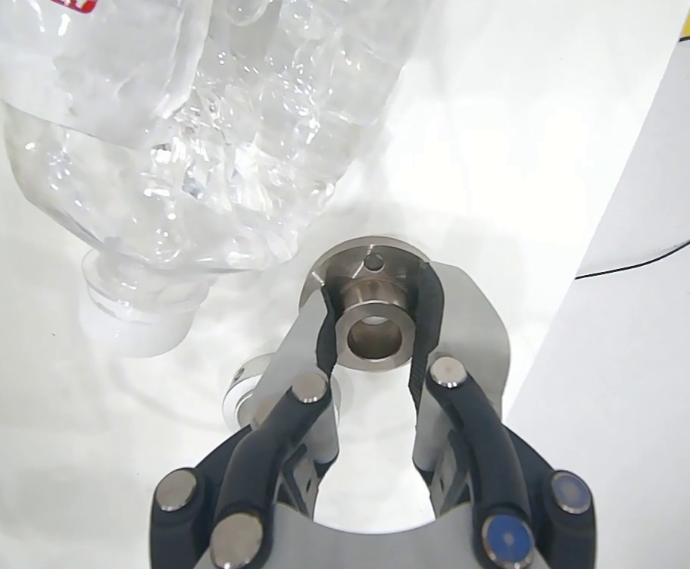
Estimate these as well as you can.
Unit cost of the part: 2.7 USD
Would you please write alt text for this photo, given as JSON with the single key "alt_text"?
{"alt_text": "A robotic gripper with its two fingers around a round part on a white surface, next to a clear bottle."}
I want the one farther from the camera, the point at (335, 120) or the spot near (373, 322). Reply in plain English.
The spot near (373, 322) is further.
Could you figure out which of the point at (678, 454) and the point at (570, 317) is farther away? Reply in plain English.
The point at (678, 454) is more distant.
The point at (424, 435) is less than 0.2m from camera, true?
Yes.
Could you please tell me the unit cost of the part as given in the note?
The unit cost of the part is given as 2.7 USD.
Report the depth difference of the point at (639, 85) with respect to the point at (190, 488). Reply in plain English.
About 0.02m.
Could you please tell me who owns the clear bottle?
I can't tell from the photo who owns the bottle.
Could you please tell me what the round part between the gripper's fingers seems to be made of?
It seems to be made of metal.
